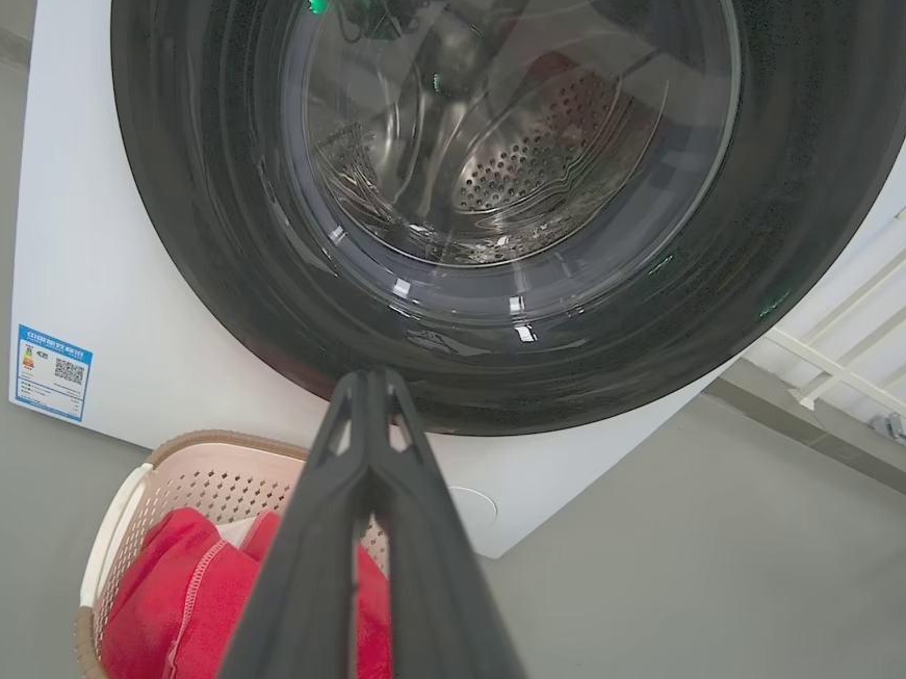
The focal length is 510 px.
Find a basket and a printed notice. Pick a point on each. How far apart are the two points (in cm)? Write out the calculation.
Basket: pixel (225, 474), depth ≈ 44.6 cm
Printed notice: pixel (49, 360), depth ≈ 44.8 cm
Offset in the image plane ≈ 18.6 cm
Depth offset = 44.8 - 44.6 = 0.2 cm
Straight-line distance = sqrt(offset in the image plane^2 + depth offset^2) = sqrt(18.6^2 + 0.2^2) = 18.6 cm
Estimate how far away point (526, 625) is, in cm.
56.6
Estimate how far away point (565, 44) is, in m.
0.327
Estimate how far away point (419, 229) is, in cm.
41.1
